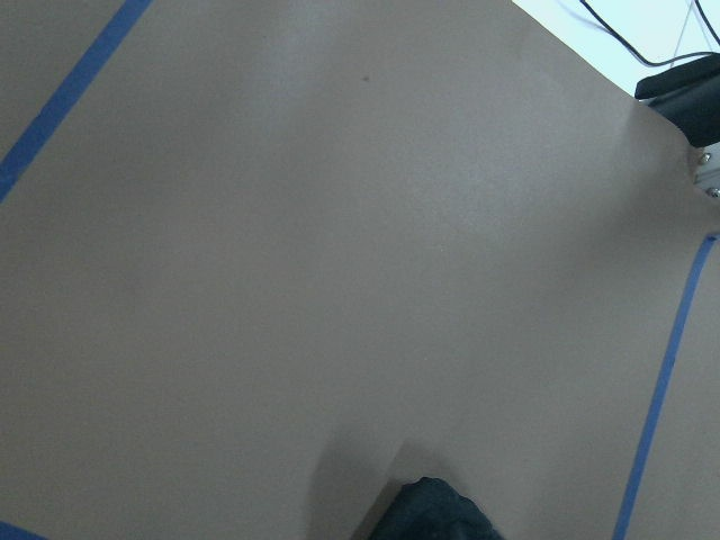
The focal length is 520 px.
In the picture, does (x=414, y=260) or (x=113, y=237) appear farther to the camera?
(x=414, y=260)

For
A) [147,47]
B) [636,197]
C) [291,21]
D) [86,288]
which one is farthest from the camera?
[636,197]

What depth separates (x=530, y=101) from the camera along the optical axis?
349 millimetres

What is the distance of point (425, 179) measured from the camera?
31.3 cm

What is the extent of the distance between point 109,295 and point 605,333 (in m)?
0.299

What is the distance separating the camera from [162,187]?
26.0 centimetres

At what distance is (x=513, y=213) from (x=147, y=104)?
0.723 feet

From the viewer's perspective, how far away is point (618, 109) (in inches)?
14.82

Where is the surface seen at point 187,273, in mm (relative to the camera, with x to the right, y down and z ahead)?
(-86, 0, 259)

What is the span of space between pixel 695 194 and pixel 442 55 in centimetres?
22.6

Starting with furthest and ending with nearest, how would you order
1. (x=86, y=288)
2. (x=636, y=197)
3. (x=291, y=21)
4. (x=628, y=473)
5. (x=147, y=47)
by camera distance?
1. (x=636, y=197)
2. (x=628, y=473)
3. (x=291, y=21)
4. (x=147, y=47)
5. (x=86, y=288)

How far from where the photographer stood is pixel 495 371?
30.7cm

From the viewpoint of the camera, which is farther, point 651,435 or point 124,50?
point 651,435

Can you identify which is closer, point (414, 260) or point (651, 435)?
point (414, 260)

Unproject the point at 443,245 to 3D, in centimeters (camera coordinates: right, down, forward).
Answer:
(4.9, -1.6, 31.0)

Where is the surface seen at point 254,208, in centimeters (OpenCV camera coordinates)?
(-5.5, -3.4, 27.5)

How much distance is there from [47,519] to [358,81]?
269 millimetres

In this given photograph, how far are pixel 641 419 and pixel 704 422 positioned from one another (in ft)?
0.200

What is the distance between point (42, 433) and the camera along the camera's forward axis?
229 millimetres

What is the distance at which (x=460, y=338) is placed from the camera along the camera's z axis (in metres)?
0.303

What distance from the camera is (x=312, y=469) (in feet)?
0.875

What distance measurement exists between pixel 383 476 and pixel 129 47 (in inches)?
10.05

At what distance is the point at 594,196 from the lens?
359 mm
